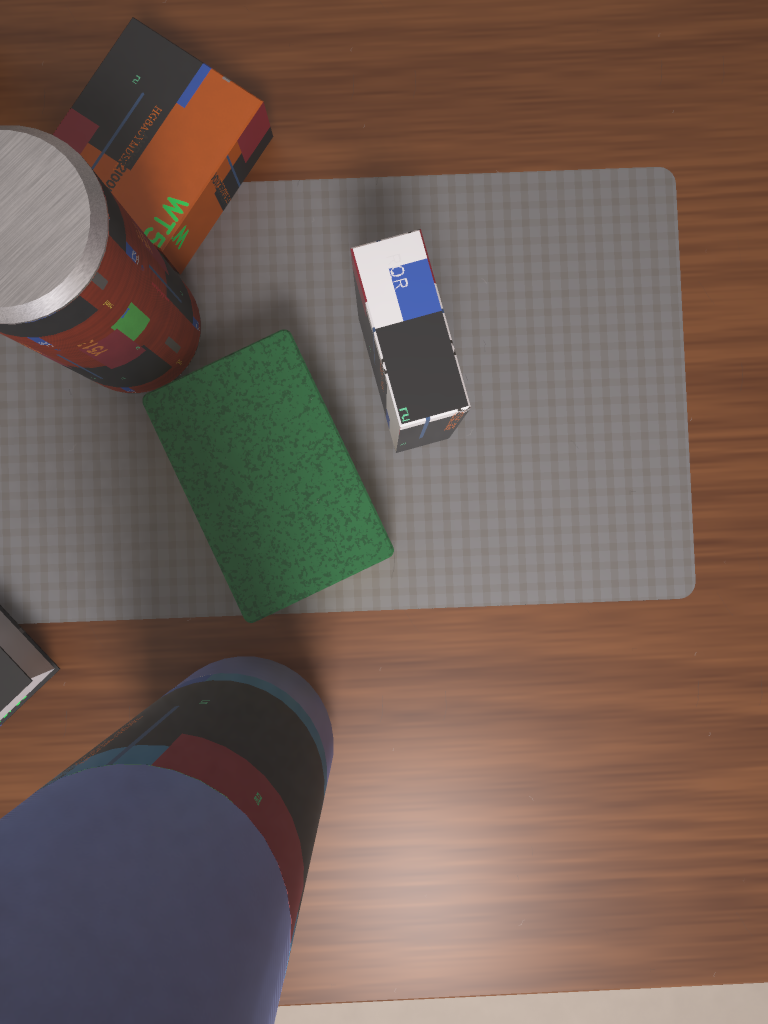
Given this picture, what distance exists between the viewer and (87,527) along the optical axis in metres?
0.338

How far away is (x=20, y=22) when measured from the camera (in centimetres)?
34.5

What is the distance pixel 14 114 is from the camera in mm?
344

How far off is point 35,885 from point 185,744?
8.1cm

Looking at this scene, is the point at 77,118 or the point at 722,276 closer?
the point at 77,118

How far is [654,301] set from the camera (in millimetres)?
341

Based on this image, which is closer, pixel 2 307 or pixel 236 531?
pixel 2 307

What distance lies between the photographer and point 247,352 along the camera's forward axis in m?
0.301

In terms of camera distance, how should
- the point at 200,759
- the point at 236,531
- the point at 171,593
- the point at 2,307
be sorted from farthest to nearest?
the point at 171,593, the point at 236,531, the point at 2,307, the point at 200,759

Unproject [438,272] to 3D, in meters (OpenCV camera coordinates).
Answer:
(0.027, -0.121, 0.342)

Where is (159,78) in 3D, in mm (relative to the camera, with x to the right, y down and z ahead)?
(-104, -201, 314)

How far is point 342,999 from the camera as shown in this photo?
333 millimetres

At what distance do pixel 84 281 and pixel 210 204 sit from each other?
5.05 inches

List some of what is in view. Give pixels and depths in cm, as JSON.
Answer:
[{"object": "can", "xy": [85, 272], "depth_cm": 22.1}]

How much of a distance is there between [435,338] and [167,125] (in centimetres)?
17.5

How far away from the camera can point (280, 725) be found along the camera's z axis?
0.257 m

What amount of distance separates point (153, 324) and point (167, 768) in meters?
0.179

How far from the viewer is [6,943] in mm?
105
